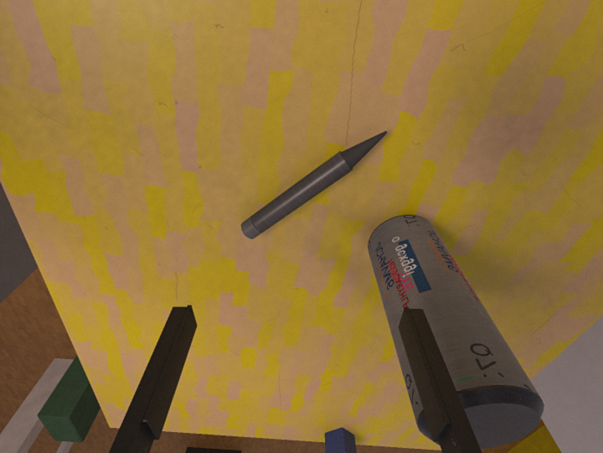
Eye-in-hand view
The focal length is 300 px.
The forward offset of the block from the gripper's fingertips along the gripper's axis is 9.3 cm.
The marker lies roughly 9.7 cm from the fingertips.
The lateral correction needed for the block is to the right.
Comparing the can with the spot at (362,14), the fingertips are nearer to the can.
In the gripper's forward direction, the gap from the tips to the spot at (326,7) measures 11.1 cm.
